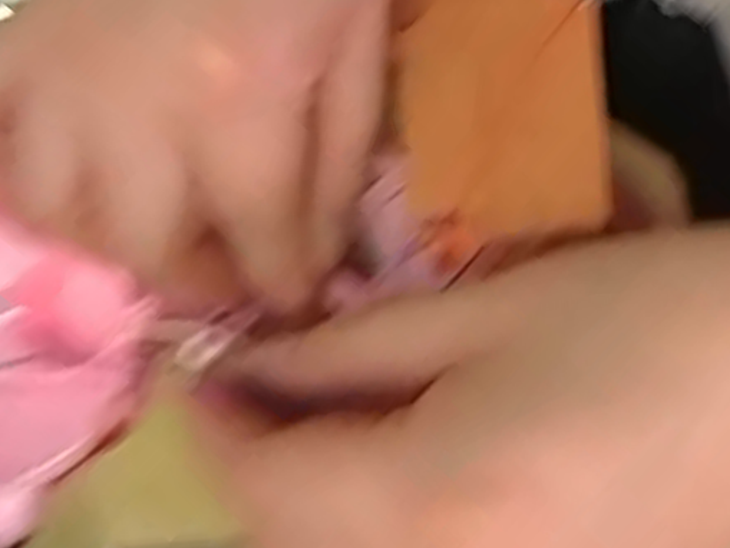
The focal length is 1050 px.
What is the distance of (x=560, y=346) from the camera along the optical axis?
0.591 feet

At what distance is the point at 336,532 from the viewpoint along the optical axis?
0.174 m

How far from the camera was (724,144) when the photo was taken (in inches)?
13.47

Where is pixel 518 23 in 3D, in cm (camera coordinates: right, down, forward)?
(3.5, -5.7, 23.1)

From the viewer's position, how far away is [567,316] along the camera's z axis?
0.184 meters

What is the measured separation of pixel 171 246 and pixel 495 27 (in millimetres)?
87

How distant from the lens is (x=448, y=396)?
0.176 m

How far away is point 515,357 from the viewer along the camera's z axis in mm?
179

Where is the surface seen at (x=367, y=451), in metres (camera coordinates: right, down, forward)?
(0.001, 0.028, 0.172)

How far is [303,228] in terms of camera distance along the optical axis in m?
0.223

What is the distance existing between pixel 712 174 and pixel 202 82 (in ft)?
0.700

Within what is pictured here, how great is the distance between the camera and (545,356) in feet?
0.587

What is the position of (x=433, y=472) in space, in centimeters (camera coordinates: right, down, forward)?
(1.1, 3.1, 16.7)

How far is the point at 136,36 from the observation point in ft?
0.634
